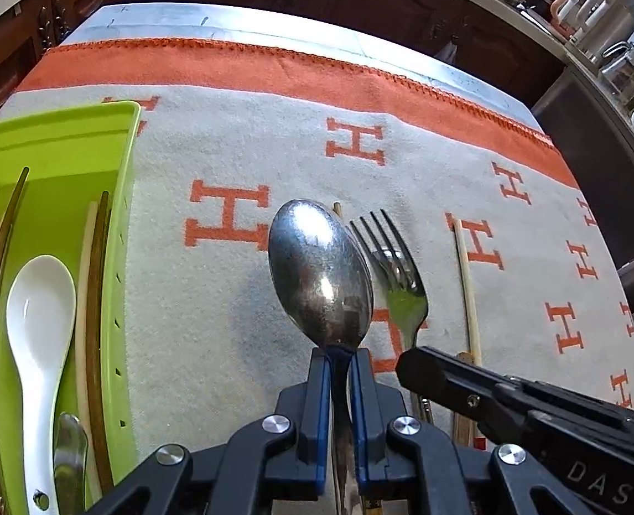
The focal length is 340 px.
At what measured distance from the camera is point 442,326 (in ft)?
0.61

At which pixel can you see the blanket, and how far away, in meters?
[235, 148], 0.206 meters

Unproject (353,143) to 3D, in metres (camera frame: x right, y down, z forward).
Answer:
(0.026, -0.084, 0.240)

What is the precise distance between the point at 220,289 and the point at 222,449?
9.7 centimetres

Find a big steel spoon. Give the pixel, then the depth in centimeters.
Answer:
(320,271), 11.7 centimeters

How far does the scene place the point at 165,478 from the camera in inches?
2.20

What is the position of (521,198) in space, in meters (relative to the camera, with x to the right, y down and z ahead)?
(0.200, -0.061, 0.287)

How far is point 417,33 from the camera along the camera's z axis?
0.69 metres

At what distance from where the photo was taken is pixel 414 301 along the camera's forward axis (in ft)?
0.58

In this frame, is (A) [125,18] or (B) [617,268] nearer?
(A) [125,18]

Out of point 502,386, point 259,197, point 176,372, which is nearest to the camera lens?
point 502,386

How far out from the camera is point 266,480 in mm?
63

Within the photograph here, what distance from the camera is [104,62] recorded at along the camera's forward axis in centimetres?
21.6

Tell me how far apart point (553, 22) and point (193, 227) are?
1.36m

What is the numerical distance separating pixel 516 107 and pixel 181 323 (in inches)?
21.65

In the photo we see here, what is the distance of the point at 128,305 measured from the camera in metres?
0.14

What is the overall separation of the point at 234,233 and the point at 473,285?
0.508 feet

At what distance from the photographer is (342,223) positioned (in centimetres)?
13.7

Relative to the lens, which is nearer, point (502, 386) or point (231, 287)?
point (502, 386)

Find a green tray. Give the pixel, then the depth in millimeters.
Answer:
(58, 131), 136 millimeters
